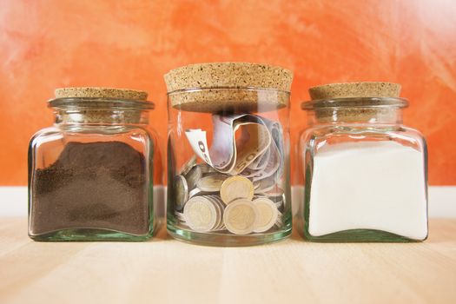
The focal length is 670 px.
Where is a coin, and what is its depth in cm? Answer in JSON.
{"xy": [265, 214], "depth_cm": 49.0}
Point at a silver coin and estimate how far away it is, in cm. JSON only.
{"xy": [180, 192], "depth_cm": 51.1}
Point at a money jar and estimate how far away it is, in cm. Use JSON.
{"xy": [228, 153], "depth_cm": 48.9}
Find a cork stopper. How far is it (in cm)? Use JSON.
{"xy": [228, 87], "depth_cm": 48.6}
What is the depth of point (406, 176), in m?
0.498
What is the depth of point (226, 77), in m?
0.485
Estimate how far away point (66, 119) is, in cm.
52.1
